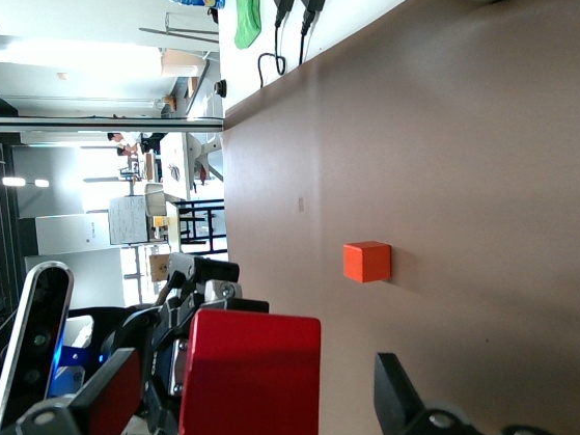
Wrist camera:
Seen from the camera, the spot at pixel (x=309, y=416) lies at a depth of 160 mm.
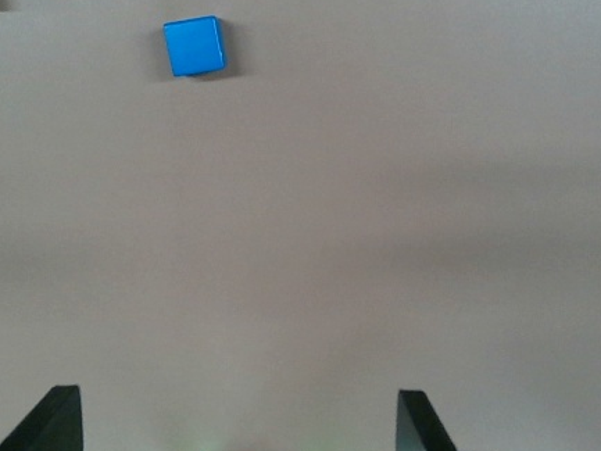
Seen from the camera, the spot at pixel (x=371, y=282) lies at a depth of 640 mm.
